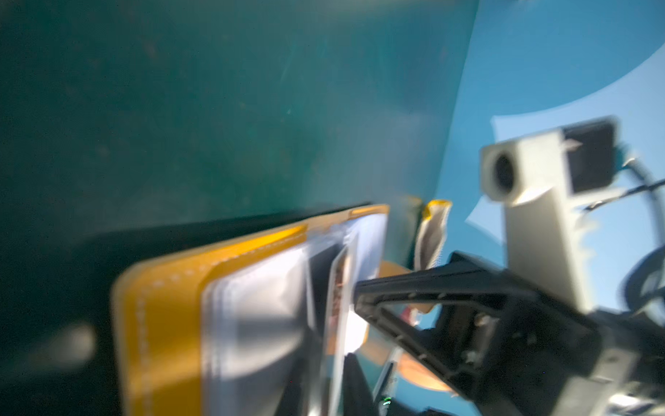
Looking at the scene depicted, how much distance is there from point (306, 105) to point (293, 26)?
0.065 ft

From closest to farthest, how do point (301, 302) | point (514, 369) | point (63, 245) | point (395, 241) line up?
point (63, 245), point (301, 302), point (514, 369), point (395, 241)

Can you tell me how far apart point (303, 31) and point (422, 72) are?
0.18 metres

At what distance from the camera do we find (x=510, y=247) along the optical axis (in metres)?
0.14

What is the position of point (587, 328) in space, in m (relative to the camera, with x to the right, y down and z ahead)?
(0.104, 0.046, 0.101)

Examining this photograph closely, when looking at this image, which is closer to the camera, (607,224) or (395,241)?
(395,241)

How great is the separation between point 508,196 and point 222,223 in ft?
0.44

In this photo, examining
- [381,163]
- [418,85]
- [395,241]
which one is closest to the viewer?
[381,163]

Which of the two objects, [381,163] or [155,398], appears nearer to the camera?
[155,398]

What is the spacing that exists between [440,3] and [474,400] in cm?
28.0

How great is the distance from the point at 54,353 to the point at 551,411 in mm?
161

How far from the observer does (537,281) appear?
13.0cm

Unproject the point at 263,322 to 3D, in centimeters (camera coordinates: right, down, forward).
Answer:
(-2.0, 3.1, 6.8)

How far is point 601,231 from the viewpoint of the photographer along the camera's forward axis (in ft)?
1.61

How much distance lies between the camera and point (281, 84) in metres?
0.07

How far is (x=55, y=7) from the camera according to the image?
33 millimetres

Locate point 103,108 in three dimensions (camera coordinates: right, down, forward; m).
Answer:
(-0.036, -0.014, 0.038)

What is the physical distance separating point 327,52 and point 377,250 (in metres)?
0.12

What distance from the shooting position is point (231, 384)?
0.06 metres

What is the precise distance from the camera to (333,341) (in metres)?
0.12

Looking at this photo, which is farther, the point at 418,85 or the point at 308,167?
the point at 418,85

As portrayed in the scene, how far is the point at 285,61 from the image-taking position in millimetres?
72

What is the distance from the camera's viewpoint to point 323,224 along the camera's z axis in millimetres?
104
